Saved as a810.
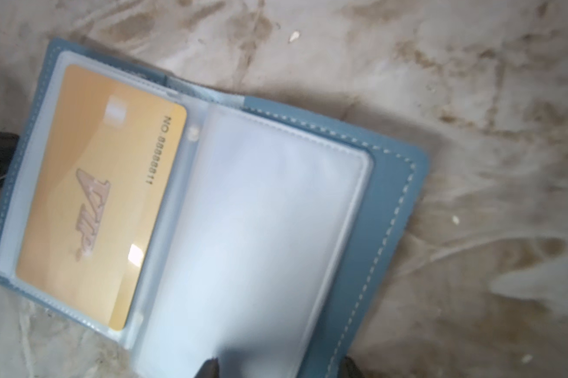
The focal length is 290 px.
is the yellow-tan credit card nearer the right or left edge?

left

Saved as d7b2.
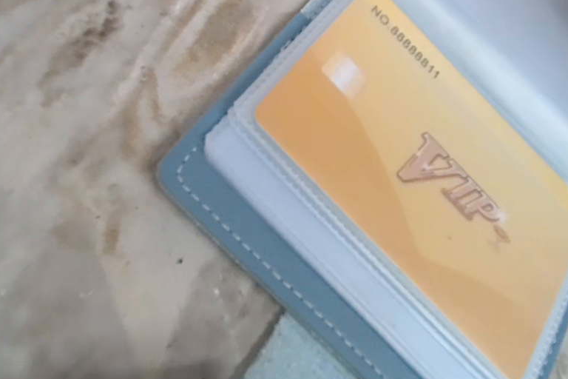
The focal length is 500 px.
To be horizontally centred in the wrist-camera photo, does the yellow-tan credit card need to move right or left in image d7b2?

left

